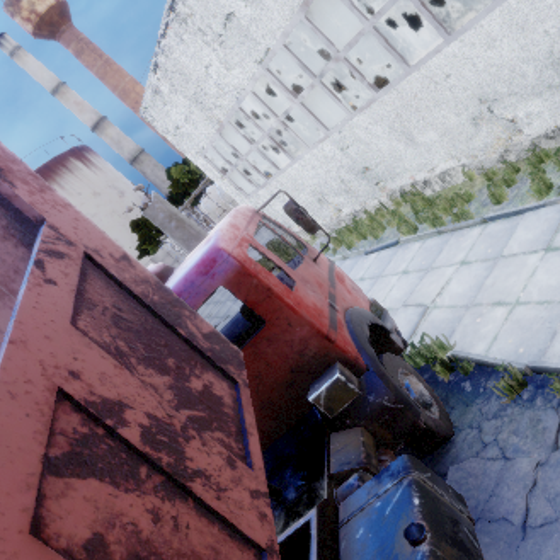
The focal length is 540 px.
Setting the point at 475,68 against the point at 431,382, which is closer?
the point at 431,382

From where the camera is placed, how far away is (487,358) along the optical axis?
679cm

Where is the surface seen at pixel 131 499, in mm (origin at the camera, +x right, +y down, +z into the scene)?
(-607, 920, 2371)

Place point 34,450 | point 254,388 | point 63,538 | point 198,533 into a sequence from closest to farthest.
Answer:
1. point 63,538
2. point 34,450
3. point 198,533
4. point 254,388

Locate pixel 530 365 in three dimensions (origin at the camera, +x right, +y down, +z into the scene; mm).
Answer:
(2910, 982, 6055)

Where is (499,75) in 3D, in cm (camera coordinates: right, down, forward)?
(389, -360, 920)

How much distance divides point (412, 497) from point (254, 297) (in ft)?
7.82

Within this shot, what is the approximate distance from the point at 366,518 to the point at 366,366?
5.63ft

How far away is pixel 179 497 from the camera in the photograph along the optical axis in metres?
2.56

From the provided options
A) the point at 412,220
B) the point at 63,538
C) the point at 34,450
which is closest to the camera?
the point at 63,538

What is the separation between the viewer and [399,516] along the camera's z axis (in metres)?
4.04

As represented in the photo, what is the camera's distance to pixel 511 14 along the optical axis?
8135 mm

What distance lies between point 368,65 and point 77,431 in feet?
84.9

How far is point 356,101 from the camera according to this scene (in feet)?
74.8

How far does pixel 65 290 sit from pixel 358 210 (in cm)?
1433

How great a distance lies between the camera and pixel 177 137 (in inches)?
842

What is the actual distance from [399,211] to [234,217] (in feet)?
26.1

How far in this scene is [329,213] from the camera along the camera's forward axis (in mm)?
18214

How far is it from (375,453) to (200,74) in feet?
44.9

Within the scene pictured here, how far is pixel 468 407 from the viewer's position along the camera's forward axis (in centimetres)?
667

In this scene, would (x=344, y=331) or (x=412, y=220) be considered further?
(x=412, y=220)

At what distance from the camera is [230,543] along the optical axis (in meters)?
2.57

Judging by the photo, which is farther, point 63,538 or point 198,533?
point 198,533
